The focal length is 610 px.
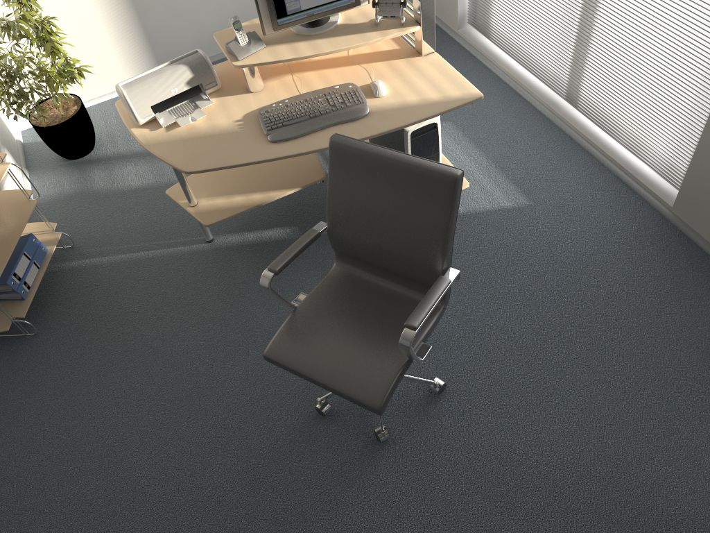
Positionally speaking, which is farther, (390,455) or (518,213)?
(518,213)

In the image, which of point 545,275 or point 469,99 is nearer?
point 469,99

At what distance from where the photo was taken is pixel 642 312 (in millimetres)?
2736

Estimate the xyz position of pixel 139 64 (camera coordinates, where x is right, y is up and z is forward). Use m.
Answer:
(-1.50, 1.40, 4.26)

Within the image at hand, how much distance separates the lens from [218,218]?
9.94 feet

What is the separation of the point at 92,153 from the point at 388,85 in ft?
7.12

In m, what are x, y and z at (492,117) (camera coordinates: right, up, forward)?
(0.83, 0.89, 3.70)

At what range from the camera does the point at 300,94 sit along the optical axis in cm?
279

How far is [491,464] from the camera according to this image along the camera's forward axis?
2391 mm

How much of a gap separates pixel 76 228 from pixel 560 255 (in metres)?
2.65

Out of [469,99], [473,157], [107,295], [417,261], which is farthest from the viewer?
[473,157]

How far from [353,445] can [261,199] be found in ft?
4.24

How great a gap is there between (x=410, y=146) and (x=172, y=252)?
1.39 meters

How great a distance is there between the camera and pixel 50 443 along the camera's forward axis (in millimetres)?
2674

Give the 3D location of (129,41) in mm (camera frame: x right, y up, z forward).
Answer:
(-1515, 1510, 4127)

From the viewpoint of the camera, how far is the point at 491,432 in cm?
247

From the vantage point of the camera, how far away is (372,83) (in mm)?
2763

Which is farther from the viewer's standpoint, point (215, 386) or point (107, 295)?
point (107, 295)

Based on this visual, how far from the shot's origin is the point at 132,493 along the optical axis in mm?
2490

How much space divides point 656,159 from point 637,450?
150 cm

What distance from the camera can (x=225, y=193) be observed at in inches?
123

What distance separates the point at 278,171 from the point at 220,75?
1.78 ft

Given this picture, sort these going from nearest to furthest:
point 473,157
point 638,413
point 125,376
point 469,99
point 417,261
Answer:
1. point 417,261
2. point 638,413
3. point 469,99
4. point 125,376
5. point 473,157
